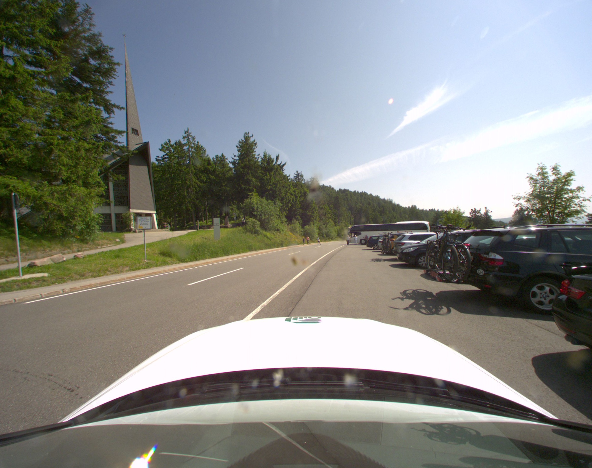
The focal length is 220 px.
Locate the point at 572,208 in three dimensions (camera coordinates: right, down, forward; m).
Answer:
(11.13, -0.96, 9.06)

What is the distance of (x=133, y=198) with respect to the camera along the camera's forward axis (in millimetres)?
31640

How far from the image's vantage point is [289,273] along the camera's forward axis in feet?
29.9

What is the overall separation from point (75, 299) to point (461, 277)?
996 cm

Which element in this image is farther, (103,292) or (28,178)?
(28,178)

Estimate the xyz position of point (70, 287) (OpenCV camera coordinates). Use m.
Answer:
(-7.79, 1.84, 7.53)

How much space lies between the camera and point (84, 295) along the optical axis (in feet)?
22.0

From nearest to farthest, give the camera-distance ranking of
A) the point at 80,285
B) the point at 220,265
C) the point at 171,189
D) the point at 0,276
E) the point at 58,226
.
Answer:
the point at 80,285
the point at 0,276
the point at 220,265
the point at 58,226
the point at 171,189

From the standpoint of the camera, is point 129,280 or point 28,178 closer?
point 129,280

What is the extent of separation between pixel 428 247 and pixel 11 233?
21.9 m

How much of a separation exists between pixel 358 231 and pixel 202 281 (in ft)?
108

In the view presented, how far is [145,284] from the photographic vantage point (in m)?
7.96

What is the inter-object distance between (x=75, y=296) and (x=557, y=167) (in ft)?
60.4

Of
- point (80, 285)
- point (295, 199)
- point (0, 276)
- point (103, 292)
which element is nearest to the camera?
point (103, 292)

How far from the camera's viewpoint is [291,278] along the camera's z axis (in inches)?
314

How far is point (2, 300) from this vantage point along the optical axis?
6.12 metres

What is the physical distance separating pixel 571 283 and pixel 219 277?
29.3ft

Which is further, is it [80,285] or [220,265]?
[220,265]

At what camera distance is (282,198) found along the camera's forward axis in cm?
5805

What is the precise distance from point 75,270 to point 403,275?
14060 mm

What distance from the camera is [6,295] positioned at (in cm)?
700

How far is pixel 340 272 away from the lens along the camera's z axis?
8.93 metres

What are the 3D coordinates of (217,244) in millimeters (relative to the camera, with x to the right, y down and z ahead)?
(-8203, 1145, 21997)
